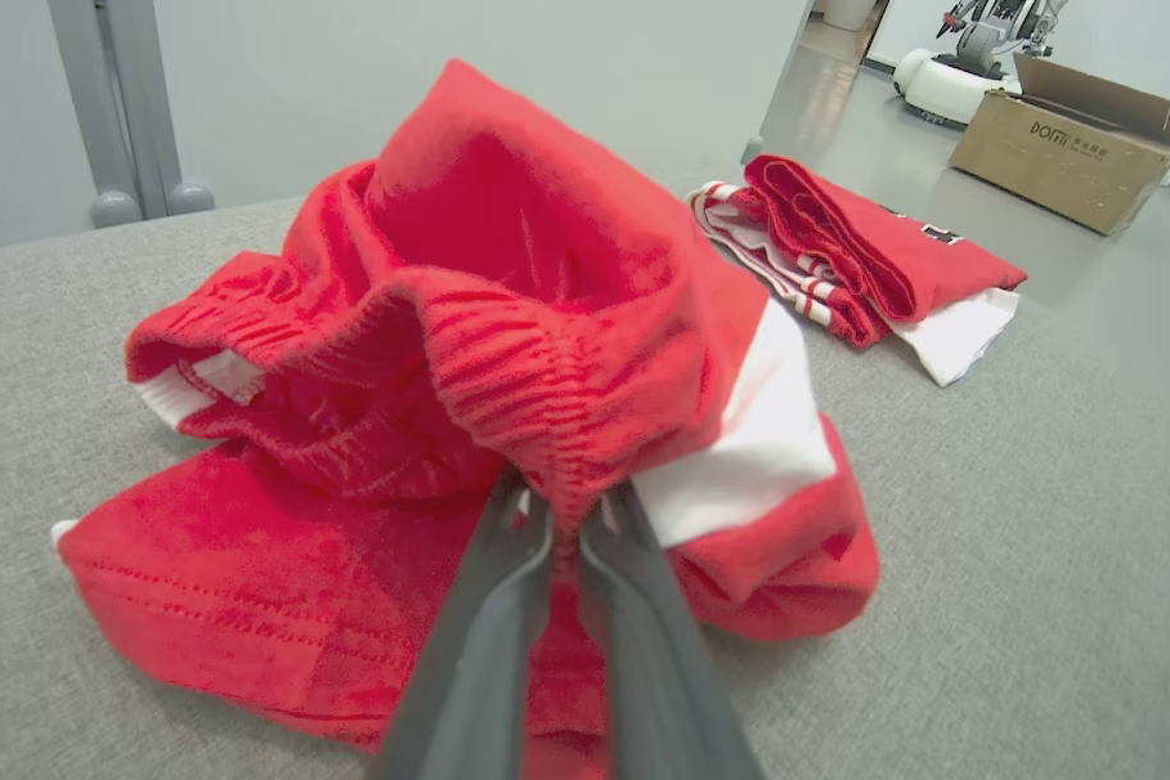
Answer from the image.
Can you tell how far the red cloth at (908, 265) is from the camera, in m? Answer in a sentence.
From the viewpoint of this photo, the red cloth at (908, 265) is 0.340 metres away.
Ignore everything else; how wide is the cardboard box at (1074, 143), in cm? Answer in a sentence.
In reality, the cardboard box at (1074, 143) is 42.0 centimetres wide.
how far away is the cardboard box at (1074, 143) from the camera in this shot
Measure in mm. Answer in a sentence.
In this image, the depth of the cardboard box at (1074, 143) is roughly 1968 millimetres.
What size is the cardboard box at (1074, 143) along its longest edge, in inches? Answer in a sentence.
The true length of the cardboard box at (1074, 143), not its pixel size, is 23.5 inches.
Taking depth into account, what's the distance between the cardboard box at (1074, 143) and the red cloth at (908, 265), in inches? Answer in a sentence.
The Euclidean distance from the cardboard box at (1074, 143) to the red cloth at (908, 265) measures 93.6 inches.
